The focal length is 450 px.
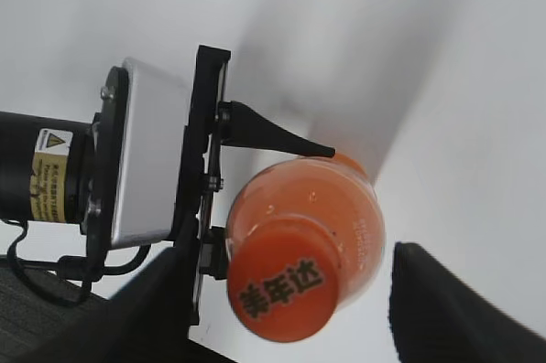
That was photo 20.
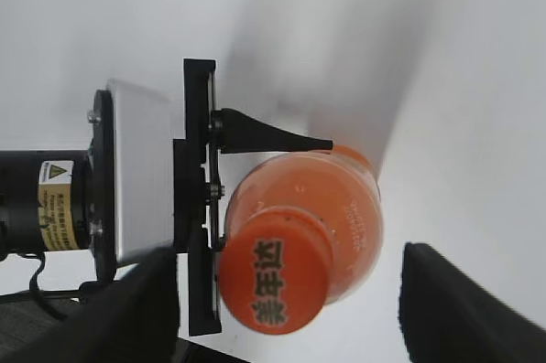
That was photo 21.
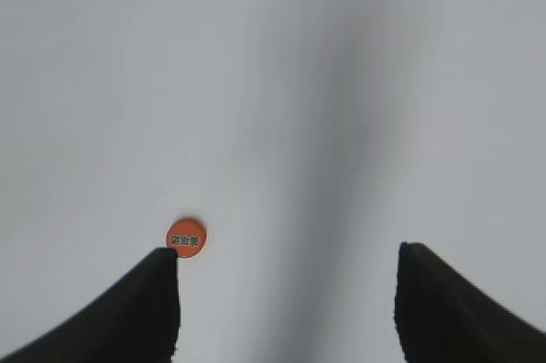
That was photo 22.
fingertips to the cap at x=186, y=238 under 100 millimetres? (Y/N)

N.

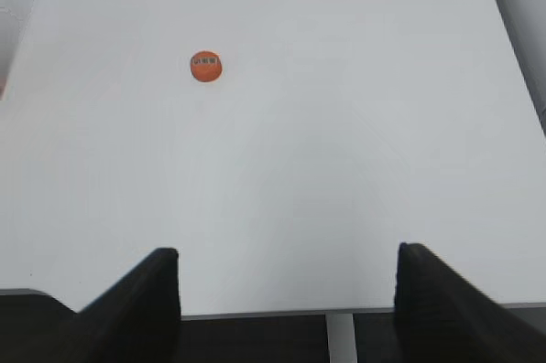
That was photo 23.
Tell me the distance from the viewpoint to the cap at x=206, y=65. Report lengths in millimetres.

~436 millimetres.

